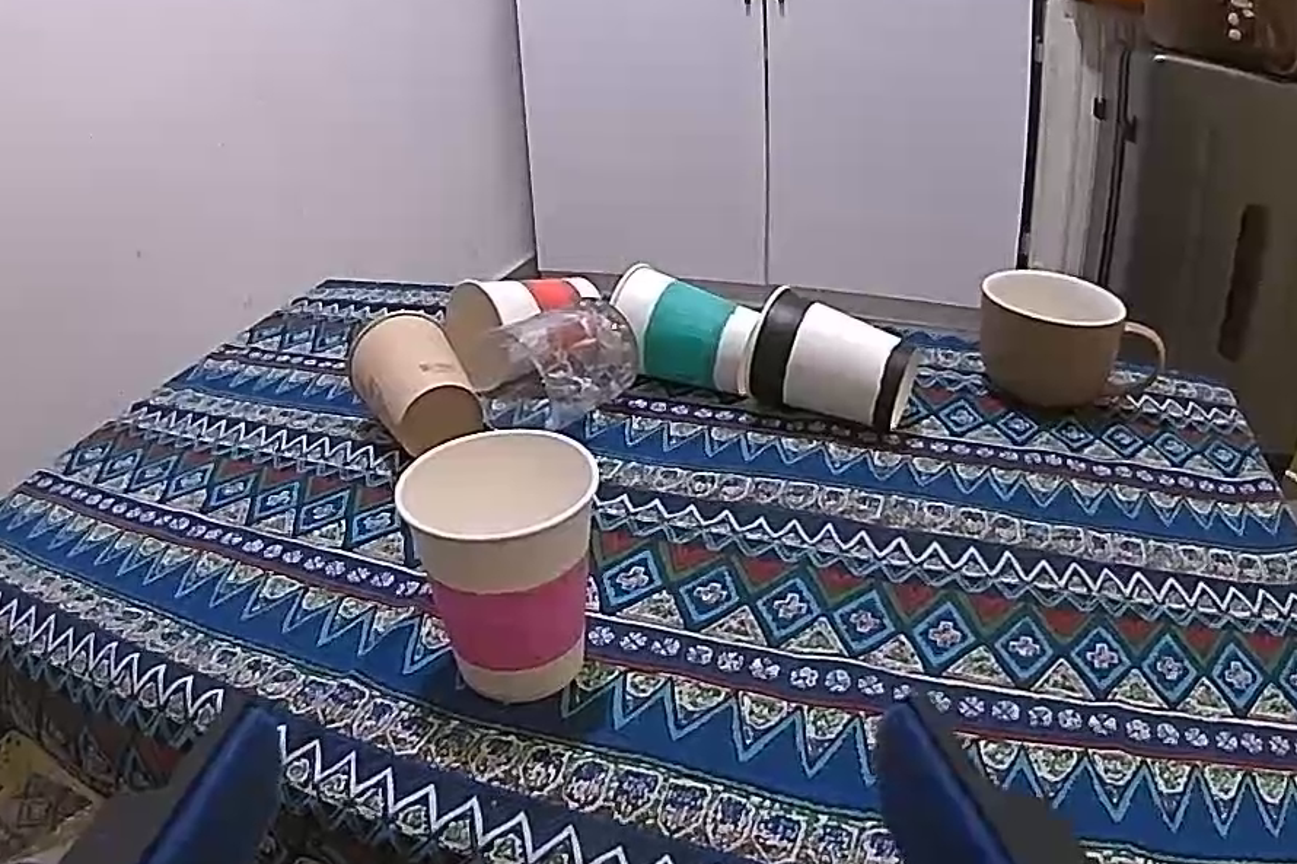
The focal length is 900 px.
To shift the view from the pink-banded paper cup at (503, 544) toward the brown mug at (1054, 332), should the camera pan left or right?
Right.
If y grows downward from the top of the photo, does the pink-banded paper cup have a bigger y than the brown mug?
Yes.
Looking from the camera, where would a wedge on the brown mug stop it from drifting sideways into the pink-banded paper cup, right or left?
Left.
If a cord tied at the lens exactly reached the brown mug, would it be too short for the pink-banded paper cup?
No.
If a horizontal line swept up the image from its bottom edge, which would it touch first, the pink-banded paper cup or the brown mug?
The pink-banded paper cup.
